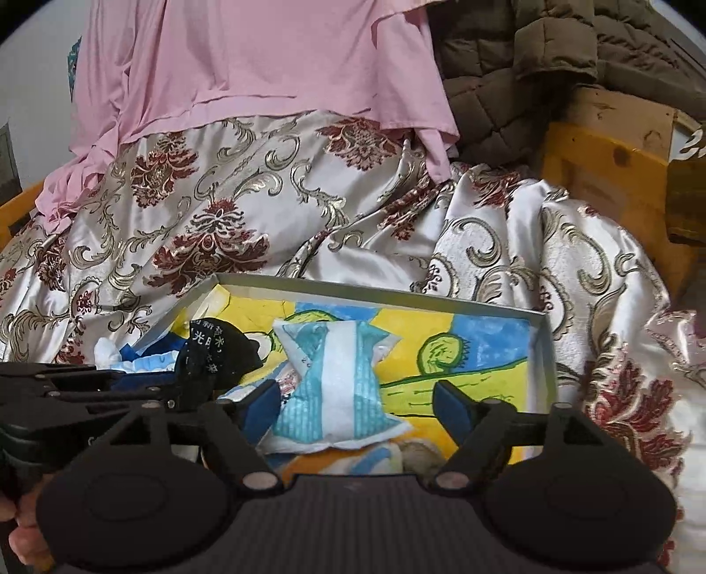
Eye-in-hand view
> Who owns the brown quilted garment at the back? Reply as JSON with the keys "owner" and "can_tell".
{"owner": null, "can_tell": false}
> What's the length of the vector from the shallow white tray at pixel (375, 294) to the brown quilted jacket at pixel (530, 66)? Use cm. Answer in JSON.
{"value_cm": 37.8}
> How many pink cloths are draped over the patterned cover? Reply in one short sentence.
There is one pink cloth draped over it.
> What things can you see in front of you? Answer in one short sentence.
I can see a shallow box with a painted inside holding a teal and white packet and some cloth items, a patterned satin cover, a pink cloth and a brown quilted garment.
